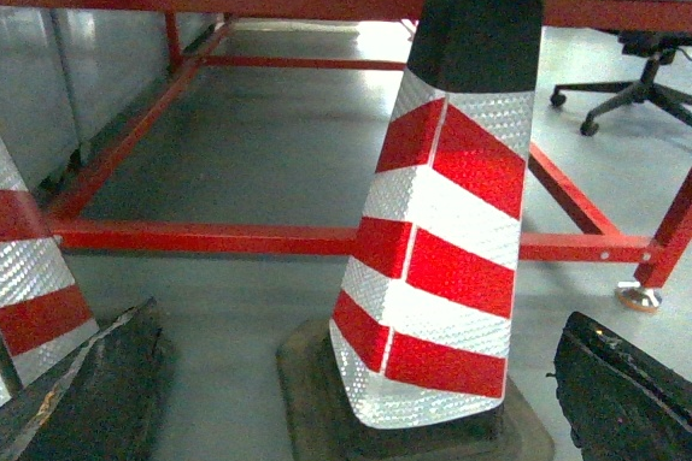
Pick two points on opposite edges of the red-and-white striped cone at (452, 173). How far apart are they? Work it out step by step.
Real size ~ 15.6 cm
Endpoints: (378, 166), (523, 181)
Size in pixels = sqrt((523 - 378)**2 + (181 - 166)**2) = 146 px
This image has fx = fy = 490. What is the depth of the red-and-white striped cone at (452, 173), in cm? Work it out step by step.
Distance from the camera = focal length * real size / size in pixels = 490 * 15.6 / 146 = 52.4 cm
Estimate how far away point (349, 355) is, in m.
0.648
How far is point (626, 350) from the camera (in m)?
0.083
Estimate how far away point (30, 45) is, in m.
1.039
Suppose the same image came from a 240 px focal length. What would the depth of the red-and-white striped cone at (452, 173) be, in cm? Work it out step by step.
Distance from the camera = focal length * real size / size in pixels = 240 * 15.6 / 146 = 25.6 cm
